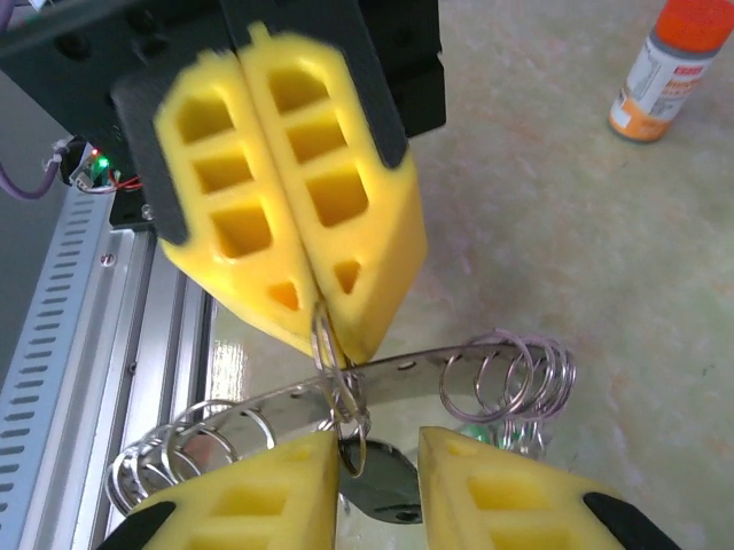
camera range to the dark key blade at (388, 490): 115 millimetres
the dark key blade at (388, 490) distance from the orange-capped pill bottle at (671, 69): 396 millimetres
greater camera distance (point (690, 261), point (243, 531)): point (690, 261)
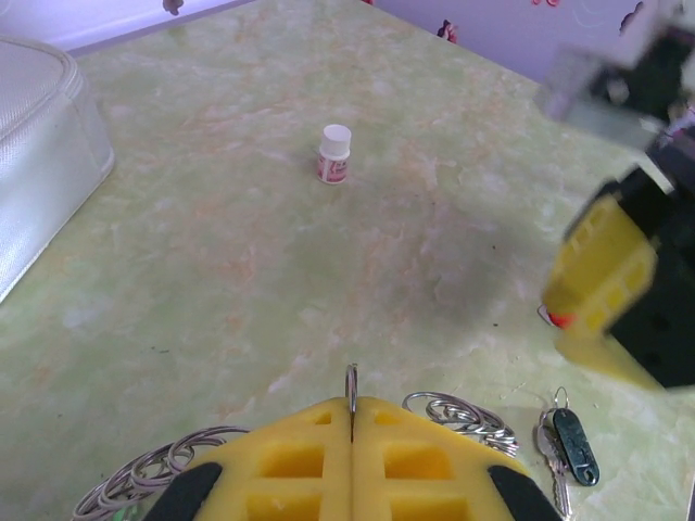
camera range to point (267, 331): 310 millimetres
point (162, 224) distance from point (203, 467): 329 millimetres
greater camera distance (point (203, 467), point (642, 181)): point (642, 181)
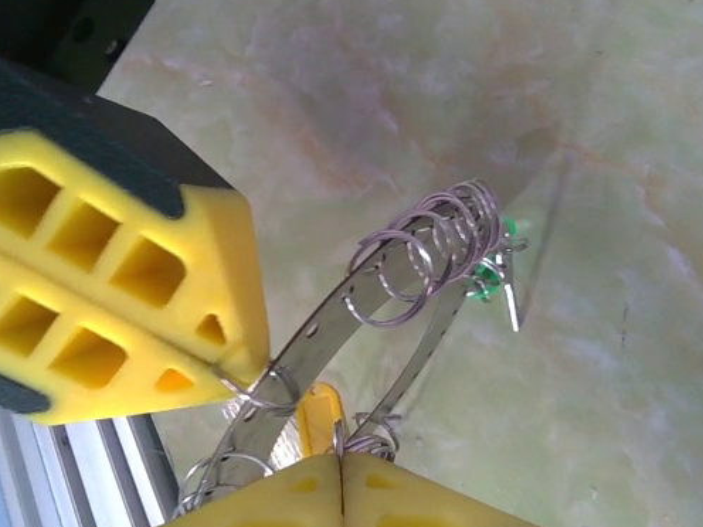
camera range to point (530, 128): 275 millimetres
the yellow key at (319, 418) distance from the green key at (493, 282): 103 millimetres
